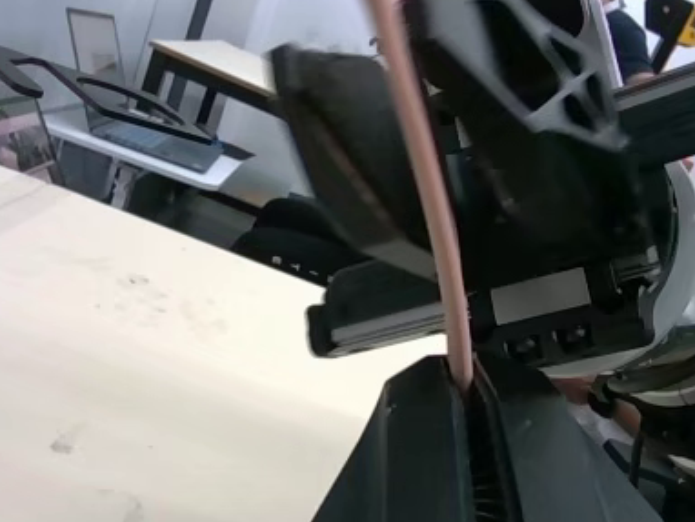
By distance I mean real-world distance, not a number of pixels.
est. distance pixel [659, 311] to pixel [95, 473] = 304 millimeters.
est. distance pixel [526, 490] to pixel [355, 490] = 17 millimeters.
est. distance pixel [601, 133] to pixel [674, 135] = 35 millimeters.
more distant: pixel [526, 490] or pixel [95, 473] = Pixel [95, 473].
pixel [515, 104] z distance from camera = 82 millimeters.
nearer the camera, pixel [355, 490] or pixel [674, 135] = Pixel [355, 490].
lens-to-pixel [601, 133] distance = 103 millimeters.
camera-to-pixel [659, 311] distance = 155 millimeters.
